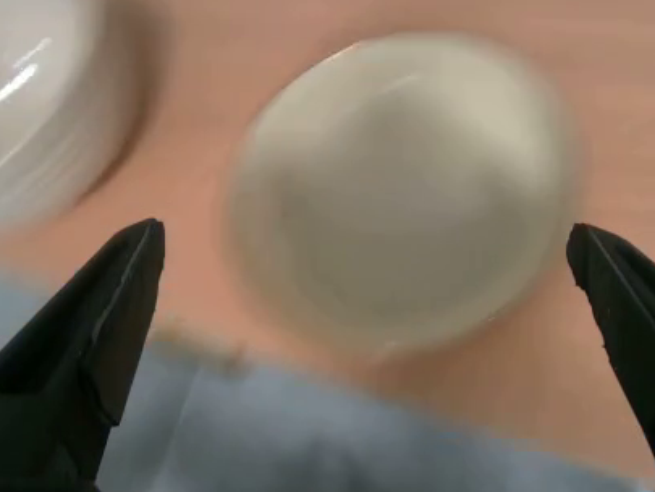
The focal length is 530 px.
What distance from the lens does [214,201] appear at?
23.2 centimetres

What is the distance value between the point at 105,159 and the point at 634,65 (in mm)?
233

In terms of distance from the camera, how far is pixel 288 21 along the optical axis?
0.268 m

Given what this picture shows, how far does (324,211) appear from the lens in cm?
21.6

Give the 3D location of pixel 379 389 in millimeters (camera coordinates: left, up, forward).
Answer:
(-18, -49, 182)

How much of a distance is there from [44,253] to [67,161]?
0.046 metres

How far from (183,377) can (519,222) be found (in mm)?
936

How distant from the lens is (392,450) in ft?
2.919

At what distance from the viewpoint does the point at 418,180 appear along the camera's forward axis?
21.1 cm

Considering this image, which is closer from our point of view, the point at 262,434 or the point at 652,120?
the point at 652,120

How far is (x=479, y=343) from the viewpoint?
0.180 m

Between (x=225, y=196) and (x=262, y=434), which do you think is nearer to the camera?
(x=225, y=196)

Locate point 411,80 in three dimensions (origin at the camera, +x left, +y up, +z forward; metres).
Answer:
(-0.036, 0.071, 0.228)

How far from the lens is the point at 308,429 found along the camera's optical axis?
948 mm

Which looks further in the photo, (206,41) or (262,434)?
(262,434)

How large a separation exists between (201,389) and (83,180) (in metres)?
0.864

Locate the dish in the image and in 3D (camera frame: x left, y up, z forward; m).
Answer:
(400, 186), at (-0.029, 0.024, 0.212)

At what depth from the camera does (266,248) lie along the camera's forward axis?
0.216 m
